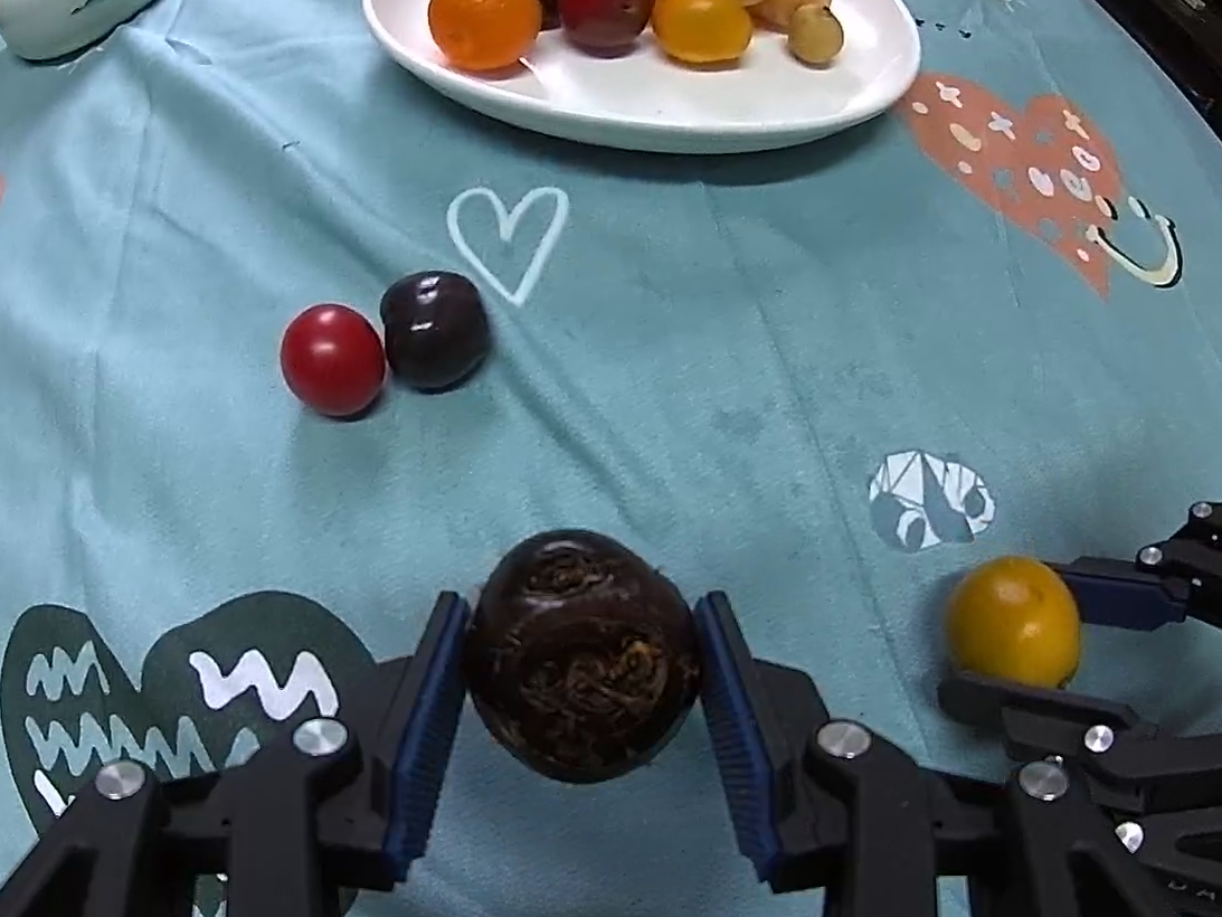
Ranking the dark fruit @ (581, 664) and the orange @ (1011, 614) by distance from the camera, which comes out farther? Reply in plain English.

Comparing the orange @ (1011, 614) and the dark fruit @ (581, 664), the more distant object is the orange.

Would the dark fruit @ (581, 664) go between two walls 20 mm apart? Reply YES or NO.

NO

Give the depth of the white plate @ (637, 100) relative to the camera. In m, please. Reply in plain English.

Seen from the camera, the white plate @ (637, 100) lies at a depth of 0.25 m.

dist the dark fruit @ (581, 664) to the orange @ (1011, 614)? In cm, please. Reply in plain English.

As the crow flies, the dark fruit @ (581, 664) to the orange @ (1011, 614) is 11 cm.

